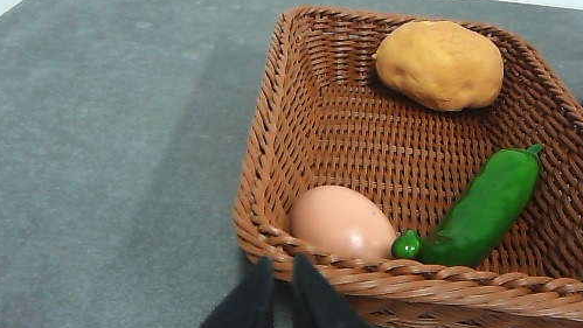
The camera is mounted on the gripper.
Q: Pushed sideways the long way to the frame's border, which border does the green pepper @ (479,207) hit, left or right?
A: left
Q: With 12 o'clock as straight ahead, which is closer to the direction of the orange-yellow fruit @ (438,65) for a viewer at the camera looking where it looks: 9 o'clock or 3 o'clock?
A: 3 o'clock
Q: In a NumPy image array indexed as img[row, col] with row 0 at the top, is the row index of the orange-yellow fruit @ (438,65) larger than that of the green pepper @ (479,207)?
A: no
